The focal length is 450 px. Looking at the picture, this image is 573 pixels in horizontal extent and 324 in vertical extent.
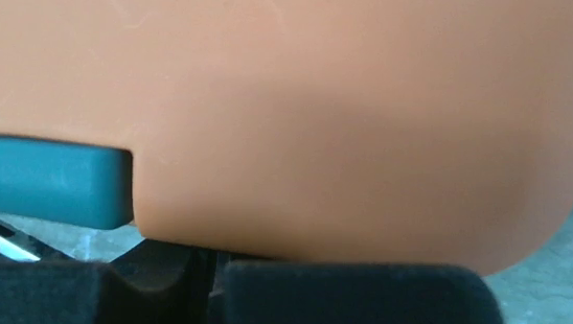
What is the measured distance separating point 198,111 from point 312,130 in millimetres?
20

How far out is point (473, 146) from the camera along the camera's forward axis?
80mm

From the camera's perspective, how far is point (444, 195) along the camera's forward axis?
8.2 cm

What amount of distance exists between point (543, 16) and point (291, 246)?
5.7 centimetres

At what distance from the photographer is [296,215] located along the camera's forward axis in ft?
0.270

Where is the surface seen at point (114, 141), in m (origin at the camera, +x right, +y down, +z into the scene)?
(-0.032, -0.004, 0.081)

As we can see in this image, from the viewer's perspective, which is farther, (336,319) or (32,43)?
(32,43)

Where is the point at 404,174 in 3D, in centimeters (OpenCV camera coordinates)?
(2.0, 0.2, 8.1)

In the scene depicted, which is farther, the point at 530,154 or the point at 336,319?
the point at 530,154

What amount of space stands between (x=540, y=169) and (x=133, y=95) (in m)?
0.072

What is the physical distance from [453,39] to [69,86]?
68 mm

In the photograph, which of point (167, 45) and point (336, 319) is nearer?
point (336, 319)

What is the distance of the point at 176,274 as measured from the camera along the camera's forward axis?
71 mm

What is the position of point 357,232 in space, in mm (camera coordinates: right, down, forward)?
(12, 12, 83)

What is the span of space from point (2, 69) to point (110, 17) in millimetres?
24

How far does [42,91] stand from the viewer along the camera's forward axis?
0.261 ft

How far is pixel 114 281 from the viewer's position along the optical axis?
0.036 metres

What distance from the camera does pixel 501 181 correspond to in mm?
81

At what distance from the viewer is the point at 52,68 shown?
0.259 ft

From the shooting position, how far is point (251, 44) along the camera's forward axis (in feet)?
0.254

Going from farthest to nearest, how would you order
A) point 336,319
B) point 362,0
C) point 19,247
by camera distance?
point 19,247 → point 362,0 → point 336,319

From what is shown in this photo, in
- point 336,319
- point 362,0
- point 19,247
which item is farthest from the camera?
point 19,247

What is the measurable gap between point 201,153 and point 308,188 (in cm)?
2.0
